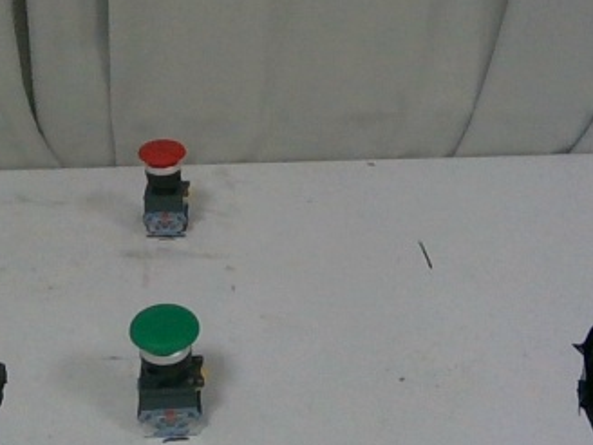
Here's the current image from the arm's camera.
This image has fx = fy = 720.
The gap from the gripper tips to the green-capped button at (169, 371) is around 307 millimetres.
